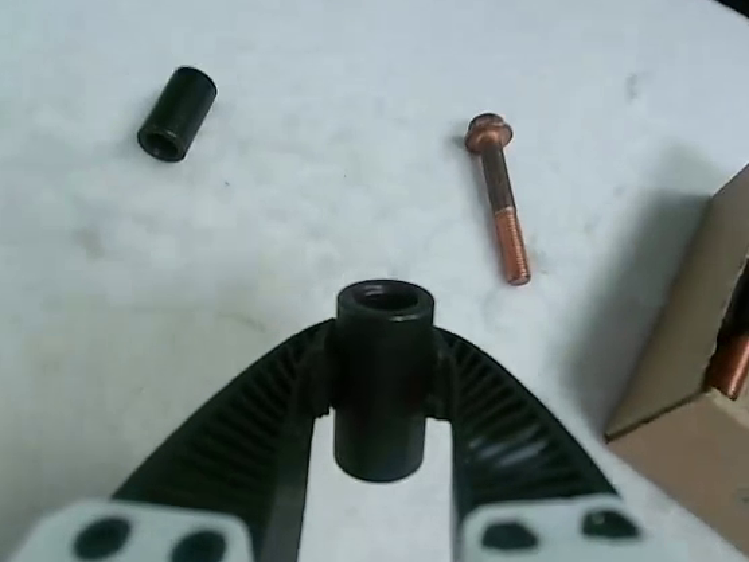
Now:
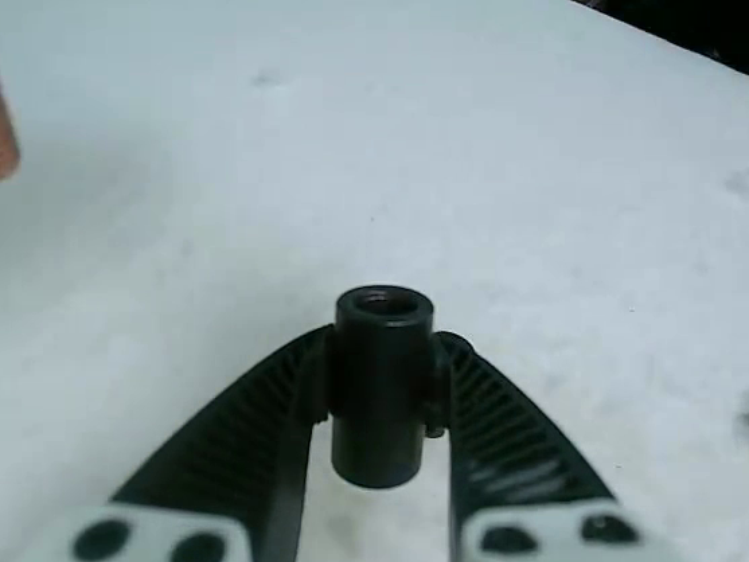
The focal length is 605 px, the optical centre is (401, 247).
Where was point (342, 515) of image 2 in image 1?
[83, 226]
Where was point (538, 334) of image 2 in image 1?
[279, 84]
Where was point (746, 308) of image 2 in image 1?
[459, 66]
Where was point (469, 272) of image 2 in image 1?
[213, 32]
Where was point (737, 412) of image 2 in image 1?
[444, 138]
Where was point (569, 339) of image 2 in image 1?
[308, 88]
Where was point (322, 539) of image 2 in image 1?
[63, 245]
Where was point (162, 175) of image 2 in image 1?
out of view
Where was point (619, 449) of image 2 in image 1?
[347, 167]
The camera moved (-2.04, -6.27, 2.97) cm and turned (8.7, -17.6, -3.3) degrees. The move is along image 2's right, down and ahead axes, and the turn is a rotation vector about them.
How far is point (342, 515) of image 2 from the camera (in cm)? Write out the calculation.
Match in image 1: (83, 226)
Lens distortion: small
Without the rotation = (83, 226) rotated by (-8.7, 17.6, 3.3) degrees = (291, 305)
Parallax in y = 305 - 515 = -210 px
Pixels from centre = 305 - 247 = 58 px
Depth = (focal length · move down - pixels from centre · move ahead) / parallax = (605 · (-6.27) - 58 · 2.97) / (-210) = (-3793.35 - 172.26) / (-210) = -3965.61 / (-210) = 18.9 cm
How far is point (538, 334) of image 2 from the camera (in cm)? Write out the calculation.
Match in image 1: (279, 84)
Lens distortion: small
Without the rotation = (279, 84) rotated by (-8.7, 17.6, 3.3) degrees = (474, 180)
Parallax in y = 180 - 334 = -154 px
Pixels from centre = 180 - 247 = -67 px
Depth = (focal length · move down - pixels from centre · move ahead) / parallax = (605 · (-6.27) - (-67) · 2.97) / (-154) = (-3793.35 - (-198.99)) / (-154) = -3594.36 / (-154) = 23.3 cm
